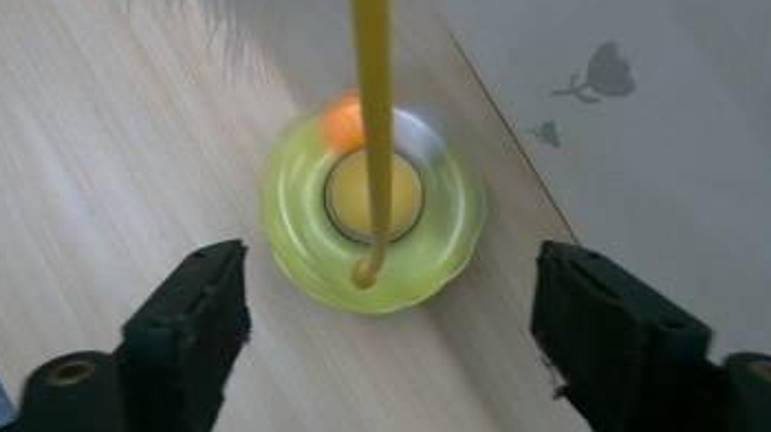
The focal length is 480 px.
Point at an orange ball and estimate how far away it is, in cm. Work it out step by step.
Position in the image: (342, 120)
Edges: (338, 101), (344, 152)
Size in the image = √((344 - 338)² + (152 - 101)²) = 51 px
Physical size ≈ 2.0 cm
Depth = focal length × physical size / size in the image = 480 × 2.0 / 51 = 18.8 cm
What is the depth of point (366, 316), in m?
0.23
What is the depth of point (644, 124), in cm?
15.4
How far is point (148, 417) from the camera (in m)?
0.07
